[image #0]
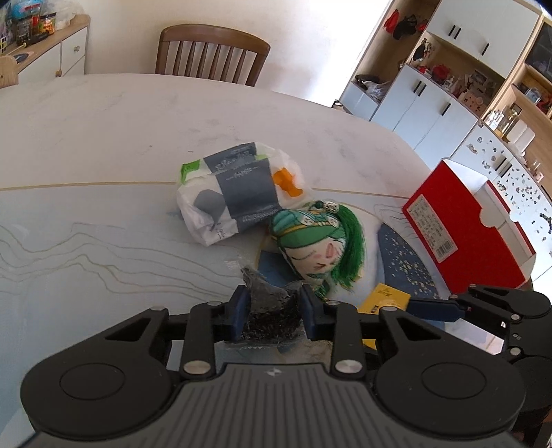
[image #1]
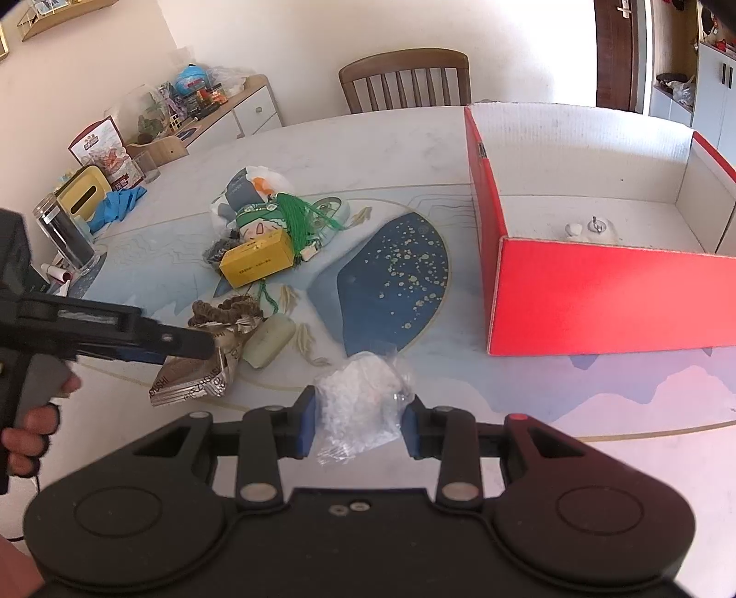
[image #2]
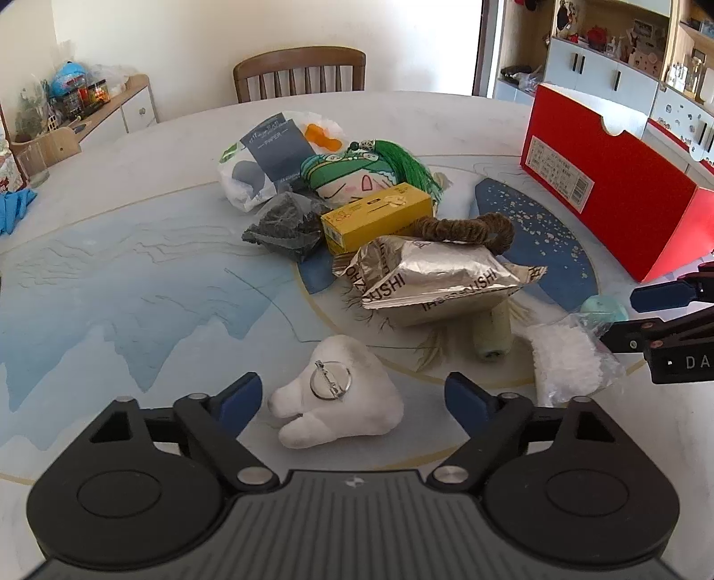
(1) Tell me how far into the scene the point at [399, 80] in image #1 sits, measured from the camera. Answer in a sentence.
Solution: Its depth is about 40.4 inches.
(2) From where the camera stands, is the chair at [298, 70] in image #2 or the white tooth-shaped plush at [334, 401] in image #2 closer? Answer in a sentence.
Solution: The white tooth-shaped plush is nearer the lens.
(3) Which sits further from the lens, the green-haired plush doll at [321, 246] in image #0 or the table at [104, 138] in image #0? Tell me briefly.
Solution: Looks like the table.
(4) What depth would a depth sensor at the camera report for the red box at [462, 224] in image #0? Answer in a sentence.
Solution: That's 11.2 inches.
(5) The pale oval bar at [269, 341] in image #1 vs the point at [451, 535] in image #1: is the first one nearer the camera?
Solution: No
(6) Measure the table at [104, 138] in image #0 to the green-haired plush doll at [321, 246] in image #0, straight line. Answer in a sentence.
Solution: It's about 11.0 inches.
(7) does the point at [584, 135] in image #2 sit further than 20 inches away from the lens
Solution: No
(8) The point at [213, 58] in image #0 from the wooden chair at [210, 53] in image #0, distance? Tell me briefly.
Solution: roughly 0.9 inches
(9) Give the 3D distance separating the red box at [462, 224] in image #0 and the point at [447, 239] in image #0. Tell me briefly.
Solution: approx 1.3 inches
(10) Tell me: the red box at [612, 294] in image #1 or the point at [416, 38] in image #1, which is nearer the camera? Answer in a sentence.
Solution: The red box at [612, 294] in image #1 is the nearer one.
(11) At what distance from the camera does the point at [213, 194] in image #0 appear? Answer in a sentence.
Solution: The depth is 8.1 inches.
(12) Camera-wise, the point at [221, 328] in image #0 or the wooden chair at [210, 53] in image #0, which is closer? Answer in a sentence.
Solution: I'd say the point at [221, 328] in image #0.
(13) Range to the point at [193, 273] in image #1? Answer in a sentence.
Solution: Its depth is about 15.5 inches.
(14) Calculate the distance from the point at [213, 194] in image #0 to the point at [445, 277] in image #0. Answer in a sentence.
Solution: It's about 13.1 inches.
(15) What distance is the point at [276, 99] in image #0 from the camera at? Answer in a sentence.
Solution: I'd estimate 18.8 inches.
